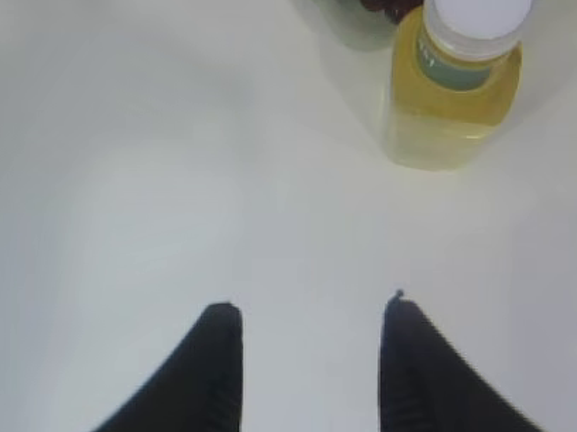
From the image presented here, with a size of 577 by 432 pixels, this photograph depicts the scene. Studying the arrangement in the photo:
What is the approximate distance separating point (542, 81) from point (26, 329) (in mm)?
377

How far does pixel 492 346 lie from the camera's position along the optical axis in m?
0.437

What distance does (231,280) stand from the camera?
0.458 m

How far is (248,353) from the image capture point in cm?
45.2

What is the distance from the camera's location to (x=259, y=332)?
0.453 m

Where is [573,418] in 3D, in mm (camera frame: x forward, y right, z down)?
(428, 171, 121)

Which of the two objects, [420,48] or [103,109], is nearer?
[420,48]

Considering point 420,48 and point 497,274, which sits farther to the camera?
point 497,274

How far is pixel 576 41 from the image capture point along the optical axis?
45.5cm

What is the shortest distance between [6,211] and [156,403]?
0.431 meters

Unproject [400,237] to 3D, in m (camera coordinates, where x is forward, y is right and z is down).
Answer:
(0.450, 0.073, 0.014)

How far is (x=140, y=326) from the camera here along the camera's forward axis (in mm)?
461

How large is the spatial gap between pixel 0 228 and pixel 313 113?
22.5cm

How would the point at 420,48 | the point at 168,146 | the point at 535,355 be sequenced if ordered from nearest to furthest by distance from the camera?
1. the point at 420,48
2. the point at 535,355
3. the point at 168,146

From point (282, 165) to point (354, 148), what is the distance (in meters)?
0.050

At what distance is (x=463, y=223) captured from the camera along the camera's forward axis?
448 millimetres

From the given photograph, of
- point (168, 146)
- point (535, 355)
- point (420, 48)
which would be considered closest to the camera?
point (420, 48)

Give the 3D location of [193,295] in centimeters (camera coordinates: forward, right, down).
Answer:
(46.0, -6.2, 5.2)

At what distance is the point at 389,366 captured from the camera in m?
0.108

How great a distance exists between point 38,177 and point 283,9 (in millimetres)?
205

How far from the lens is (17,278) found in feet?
1.553

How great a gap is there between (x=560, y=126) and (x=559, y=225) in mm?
65

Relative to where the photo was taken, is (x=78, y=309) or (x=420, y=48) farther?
(x=78, y=309)
